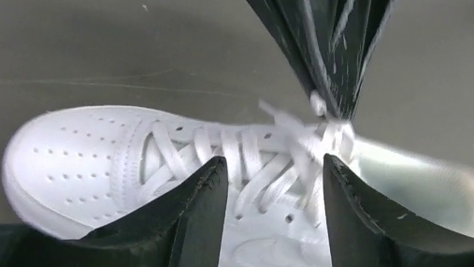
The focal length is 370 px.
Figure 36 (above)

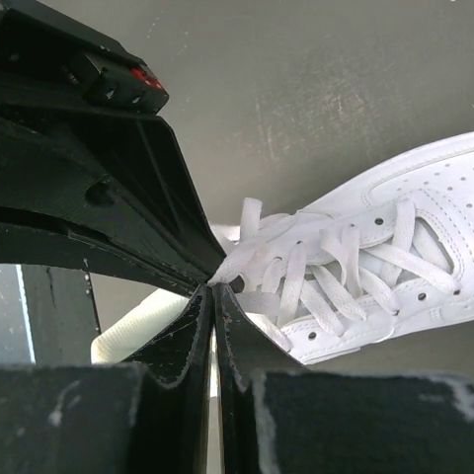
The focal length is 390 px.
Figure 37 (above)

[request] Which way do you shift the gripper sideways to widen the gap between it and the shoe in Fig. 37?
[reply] Left
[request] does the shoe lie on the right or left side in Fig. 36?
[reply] Left
